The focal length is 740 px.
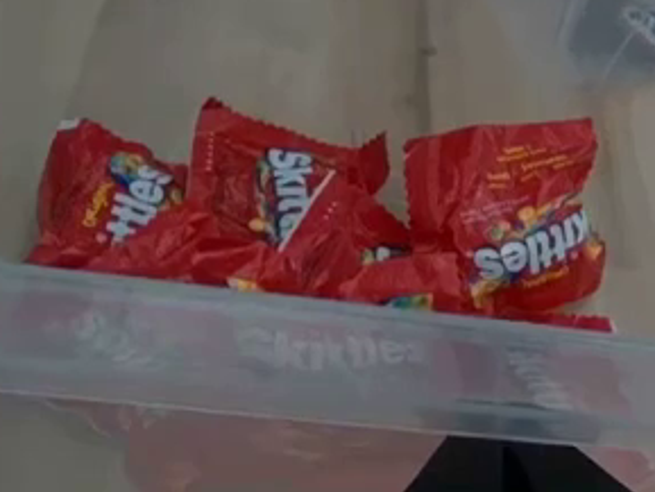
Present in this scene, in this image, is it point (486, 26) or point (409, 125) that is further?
point (486, 26)

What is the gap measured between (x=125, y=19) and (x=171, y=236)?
0.133 m

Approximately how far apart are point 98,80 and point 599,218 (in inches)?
8.05

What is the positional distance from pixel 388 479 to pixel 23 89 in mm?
201

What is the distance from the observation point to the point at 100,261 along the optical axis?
0.752ft

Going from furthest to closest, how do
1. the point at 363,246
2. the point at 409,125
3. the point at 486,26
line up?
the point at 486,26
the point at 409,125
the point at 363,246

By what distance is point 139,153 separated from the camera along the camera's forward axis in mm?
259

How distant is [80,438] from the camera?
0.220 m

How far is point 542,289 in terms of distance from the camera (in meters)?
0.235

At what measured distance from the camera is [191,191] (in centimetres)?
25.2

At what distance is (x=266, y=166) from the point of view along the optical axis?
0.259 metres

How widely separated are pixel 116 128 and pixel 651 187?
0.216 meters

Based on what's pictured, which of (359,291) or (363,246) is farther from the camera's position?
(363,246)

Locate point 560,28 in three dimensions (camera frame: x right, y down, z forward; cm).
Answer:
(11.3, -10.5, 35.7)

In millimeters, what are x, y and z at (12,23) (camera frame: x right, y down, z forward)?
(-124, -87, 316)

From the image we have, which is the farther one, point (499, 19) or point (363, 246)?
point (499, 19)

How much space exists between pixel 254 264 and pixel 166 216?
1.82 inches

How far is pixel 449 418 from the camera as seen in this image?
10.4 centimetres

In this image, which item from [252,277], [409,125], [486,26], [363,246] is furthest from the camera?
[486,26]

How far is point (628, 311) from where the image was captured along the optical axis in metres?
0.264

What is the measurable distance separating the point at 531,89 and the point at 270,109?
0.117 m

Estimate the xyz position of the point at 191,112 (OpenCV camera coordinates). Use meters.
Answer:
(-0.052, -0.051, 0.299)

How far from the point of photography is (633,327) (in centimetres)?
26.0
